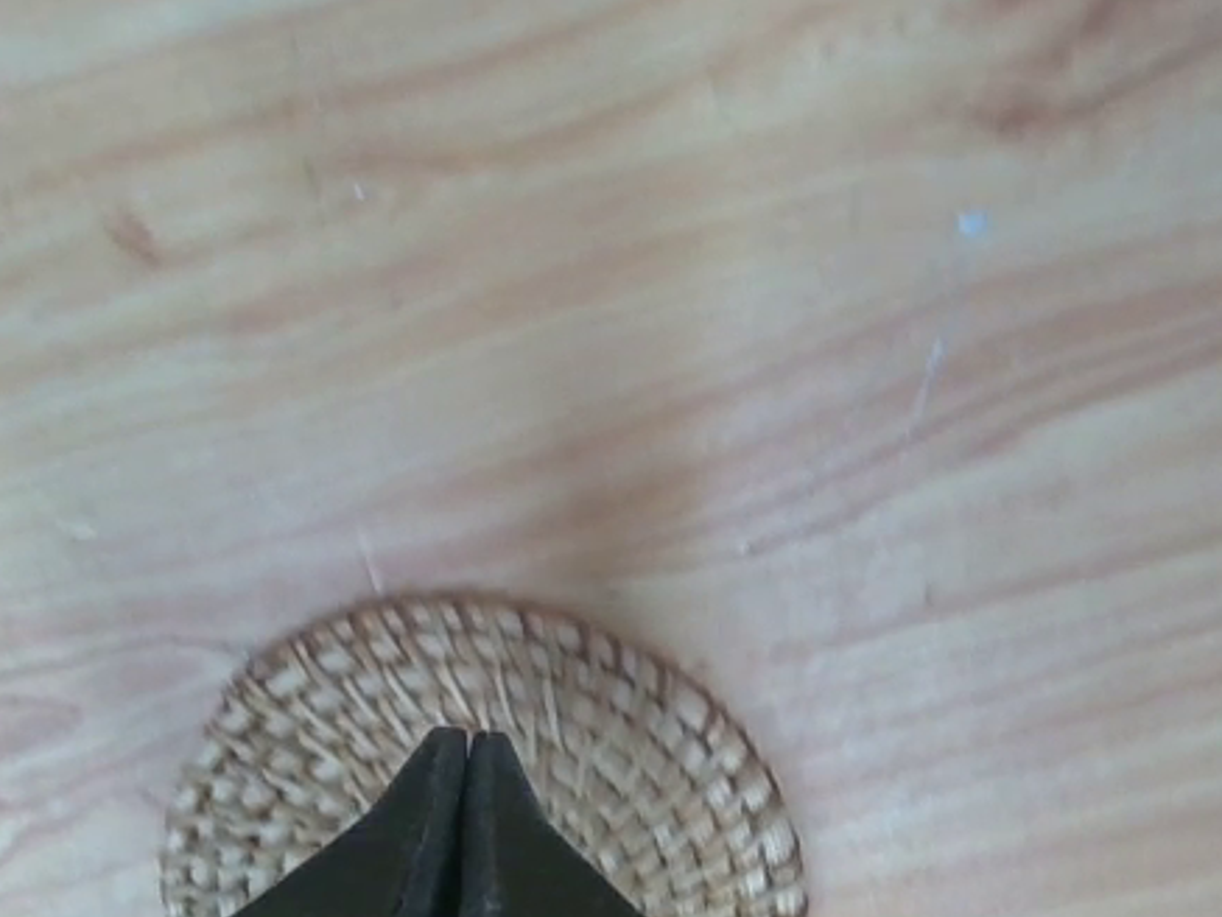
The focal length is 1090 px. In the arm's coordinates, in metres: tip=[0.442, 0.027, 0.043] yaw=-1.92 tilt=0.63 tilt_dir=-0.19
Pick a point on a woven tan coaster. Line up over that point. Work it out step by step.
Woven tan coaster: at (650, 778)
Going straight down, the gripper lands at: (489, 709)
Gap right in the image: about 0.025 m
Gap up in the image: about -0.011 m
Image right, in the arm's axes = (cos(yaw), sin(yaw)) = (cos(-1.92), sin(-1.92)) = (-0.342, -0.940)
Image up, in the arm's axes = (-sin(yaw), cos(yaw)) = (0.940, -0.342)
Move = gap right * image right + gap up * image up = 0.025 * (-0.342, -0.940) + (-0.011) * (0.940, -0.342) = (-0.019, -0.020) m
New position = tip + move = (0.442, 0.027) + (-0.019, -0.020) = (0.423, 0.007) m
Distance to move = sqrt((-0.019)^2 + (-0.020)^2) = 0.028 m
Already lined up (within 0.02 m)? 0.028 >= 0.02, so no
